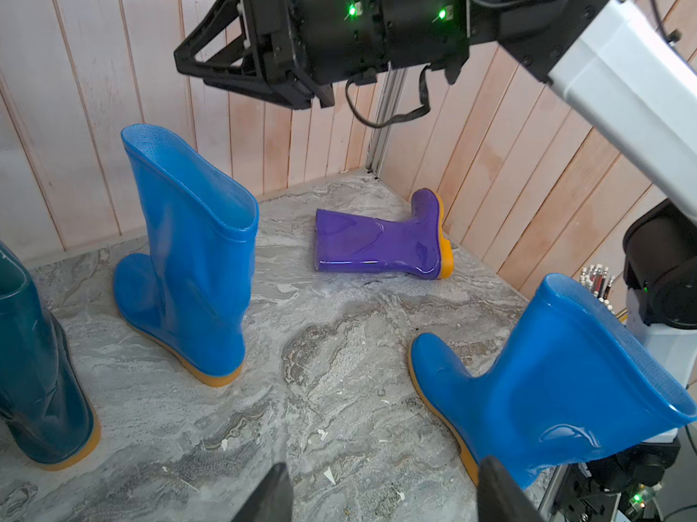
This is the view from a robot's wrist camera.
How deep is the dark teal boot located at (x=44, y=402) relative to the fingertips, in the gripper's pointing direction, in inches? Moving straight along its axis, the tool tip reaches the level of the dark teal boot located at (x=44, y=402) after 5.6 in.
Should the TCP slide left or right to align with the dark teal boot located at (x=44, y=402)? To line up with the dark teal boot located at (x=44, y=402), the gripper must shift left.
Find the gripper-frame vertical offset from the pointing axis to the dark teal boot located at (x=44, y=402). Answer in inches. The up/down move of the end effector in its own frame that lines it up with the dark teal boot located at (x=44, y=402) is 4.8 in down.
